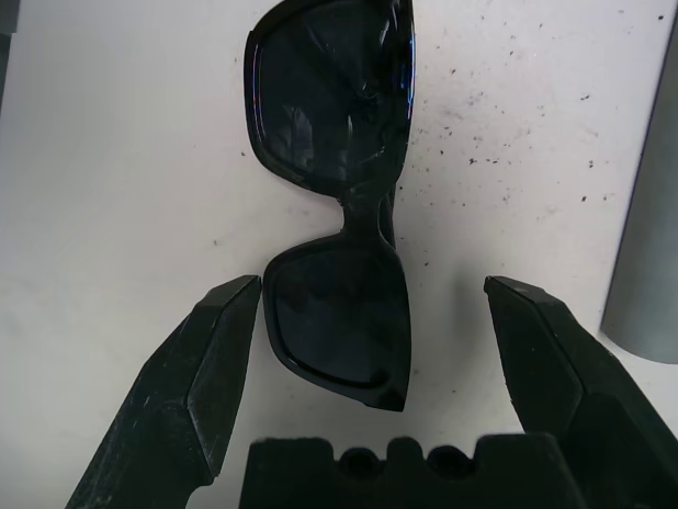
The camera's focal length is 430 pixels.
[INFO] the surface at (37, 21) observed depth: 11.9 centimeters
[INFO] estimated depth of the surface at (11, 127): 12.7 centimeters
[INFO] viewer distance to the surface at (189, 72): 12.9 centimeters
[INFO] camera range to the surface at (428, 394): 17.7 centimeters
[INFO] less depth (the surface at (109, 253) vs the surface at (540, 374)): the surface at (540, 374)
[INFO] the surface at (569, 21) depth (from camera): 13.7 centimeters
